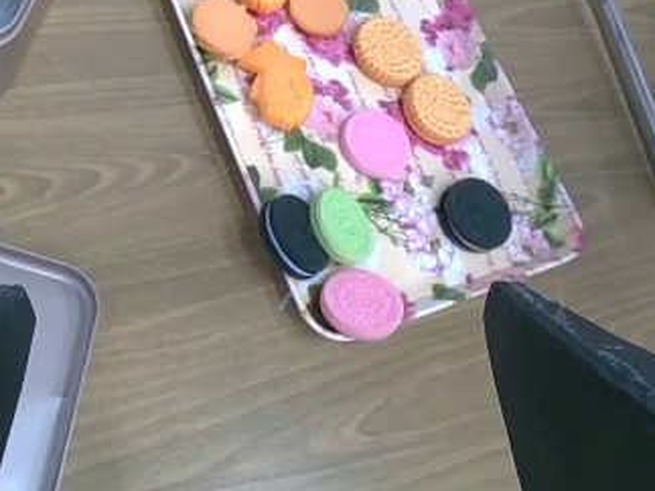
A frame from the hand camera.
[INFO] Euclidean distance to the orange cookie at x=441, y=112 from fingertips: 14.9 inches
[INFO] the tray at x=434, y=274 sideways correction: Right: 4.0 inches
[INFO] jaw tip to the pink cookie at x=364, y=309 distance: 10.9 inches
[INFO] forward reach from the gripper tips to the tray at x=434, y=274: 7.3 inches
